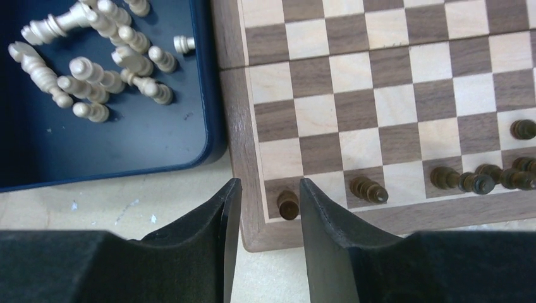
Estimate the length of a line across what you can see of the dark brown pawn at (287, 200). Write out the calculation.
Actual size ≈ 2.2 cm
Edges: (287, 190), (287, 219)
Apparent size = 219 − 190 = 29 px
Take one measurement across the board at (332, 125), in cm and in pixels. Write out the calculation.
Actual size ≈ 21.5 cm
Edges: (229, 125), (510, 125)
Apparent size = 510 − 229 = 281 px
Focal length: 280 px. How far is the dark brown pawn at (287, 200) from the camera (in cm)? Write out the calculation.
Distance = focal length × actual size / apparent size = 280 × 2.2 / 29 = 21.2 cm
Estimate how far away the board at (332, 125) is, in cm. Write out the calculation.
Distance = focal length × actual size / apparent size = 280 × 21.5 / 281 = 21.4 cm
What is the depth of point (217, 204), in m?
0.104
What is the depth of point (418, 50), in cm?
20.7
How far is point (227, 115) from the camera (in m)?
0.211
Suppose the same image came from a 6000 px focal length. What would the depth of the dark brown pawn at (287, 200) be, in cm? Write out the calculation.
Distance = focal length × actual size / apparent size = 6000 × 2.2 / 29 = 455.2 cm
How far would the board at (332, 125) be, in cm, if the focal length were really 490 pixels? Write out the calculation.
Distance = focal length × actual size / apparent size = 490 × 21.5 / 281 = 37.5 cm
